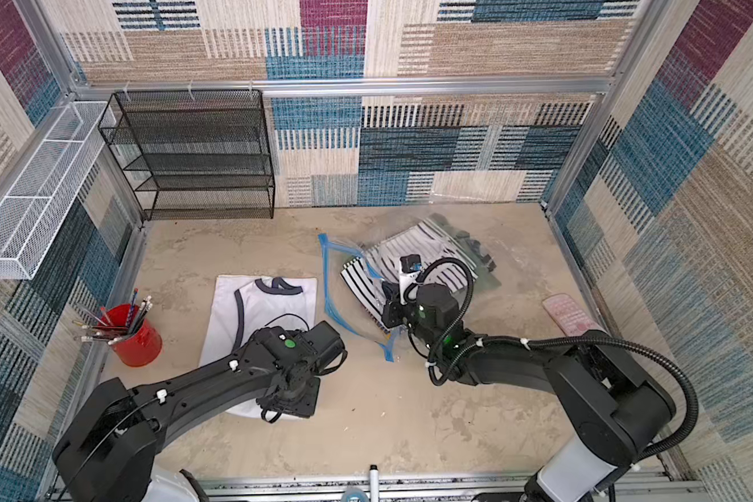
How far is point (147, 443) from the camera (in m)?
0.415
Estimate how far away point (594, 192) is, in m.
1.078
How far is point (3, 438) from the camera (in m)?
0.750
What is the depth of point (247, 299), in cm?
103.0
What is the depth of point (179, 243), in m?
1.168
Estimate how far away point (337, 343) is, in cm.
69.0
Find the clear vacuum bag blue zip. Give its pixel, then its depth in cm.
(418, 278), 78.5 cm
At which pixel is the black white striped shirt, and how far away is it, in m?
(436, 255), 1.077 m
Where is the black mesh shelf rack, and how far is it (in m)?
(182, 153), 1.119 m
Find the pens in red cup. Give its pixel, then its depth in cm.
(127, 330), 90.2 cm
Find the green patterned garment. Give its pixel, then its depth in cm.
(484, 262), 108.9 cm
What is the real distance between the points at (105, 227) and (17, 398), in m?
0.457
